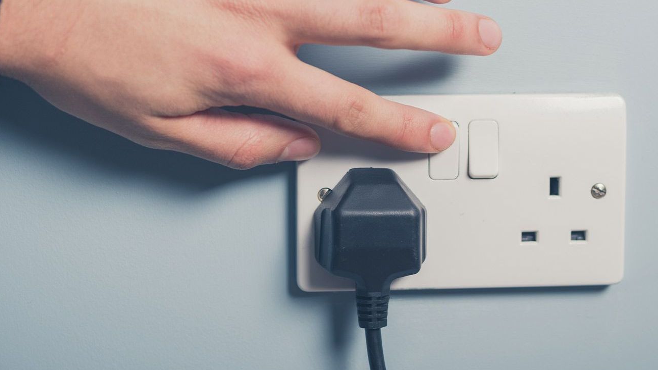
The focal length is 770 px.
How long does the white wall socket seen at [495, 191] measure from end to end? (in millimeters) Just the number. 149
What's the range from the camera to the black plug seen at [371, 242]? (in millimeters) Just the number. 319
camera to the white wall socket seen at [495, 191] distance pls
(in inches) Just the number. 13.7
